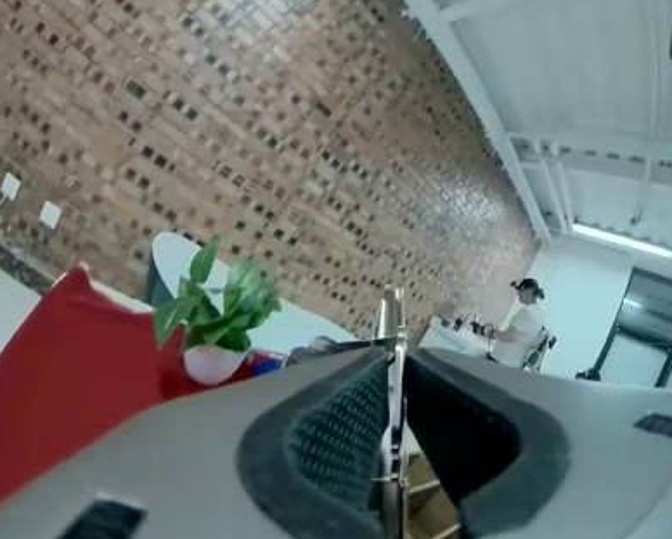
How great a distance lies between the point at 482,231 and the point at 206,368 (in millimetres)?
2906

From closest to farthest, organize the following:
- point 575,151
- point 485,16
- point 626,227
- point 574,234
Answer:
point 485,16
point 575,151
point 626,227
point 574,234

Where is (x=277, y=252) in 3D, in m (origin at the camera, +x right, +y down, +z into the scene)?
(-0.355, -0.100, 1.641)

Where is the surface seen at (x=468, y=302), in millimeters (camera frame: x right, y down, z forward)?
(1590, 459, 2987)

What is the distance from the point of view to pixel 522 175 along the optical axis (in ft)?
8.331

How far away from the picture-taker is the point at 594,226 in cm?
295.1

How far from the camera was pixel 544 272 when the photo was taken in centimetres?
358.4

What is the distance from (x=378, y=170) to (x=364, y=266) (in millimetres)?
718

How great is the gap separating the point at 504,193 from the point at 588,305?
2487 millimetres

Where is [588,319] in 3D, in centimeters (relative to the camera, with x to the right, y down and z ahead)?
(375.2, 101.2, 295.1)

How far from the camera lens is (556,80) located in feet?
4.495

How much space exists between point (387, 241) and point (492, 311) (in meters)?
2.555

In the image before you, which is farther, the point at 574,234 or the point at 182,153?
the point at 574,234

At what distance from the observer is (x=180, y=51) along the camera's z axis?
0.968 meters

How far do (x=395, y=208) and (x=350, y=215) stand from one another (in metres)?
0.394

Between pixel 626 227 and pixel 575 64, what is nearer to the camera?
pixel 575 64

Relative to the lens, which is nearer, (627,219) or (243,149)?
(243,149)

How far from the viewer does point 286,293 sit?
1794 mm

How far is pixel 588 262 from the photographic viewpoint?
3086 millimetres

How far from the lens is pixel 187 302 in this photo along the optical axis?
1.212 feet

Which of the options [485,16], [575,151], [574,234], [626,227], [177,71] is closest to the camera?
[177,71]

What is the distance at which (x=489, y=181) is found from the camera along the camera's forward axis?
235.4cm

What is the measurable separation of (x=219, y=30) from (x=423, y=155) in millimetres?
1597
